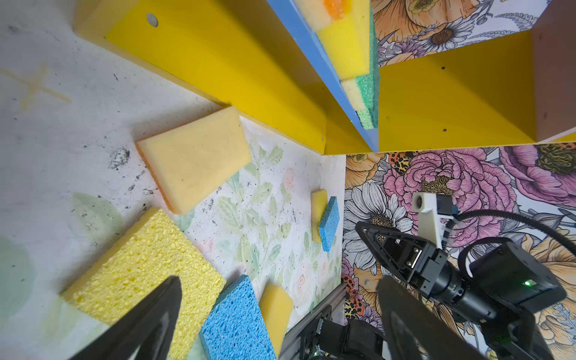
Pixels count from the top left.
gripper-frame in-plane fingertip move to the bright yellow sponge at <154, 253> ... left by 11 centimetres, then down by 5 centimetres
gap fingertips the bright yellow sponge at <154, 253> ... 13 centimetres
